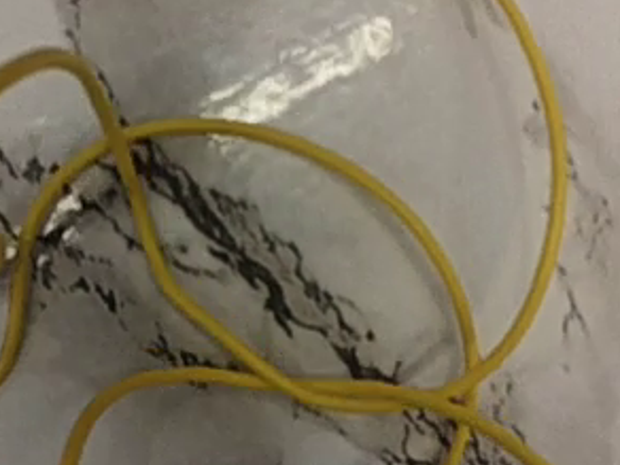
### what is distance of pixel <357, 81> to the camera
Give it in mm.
The depth is 95 mm.

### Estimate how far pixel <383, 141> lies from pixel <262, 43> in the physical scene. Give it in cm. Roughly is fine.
Roughly 2 cm in a straight line.

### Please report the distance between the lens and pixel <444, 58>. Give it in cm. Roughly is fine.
That's 10 cm.

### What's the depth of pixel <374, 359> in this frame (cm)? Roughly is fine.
Close to 10 cm.

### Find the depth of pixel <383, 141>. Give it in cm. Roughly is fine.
The camera is 10 cm from pixel <383, 141>.

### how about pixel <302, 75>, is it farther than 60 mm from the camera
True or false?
True

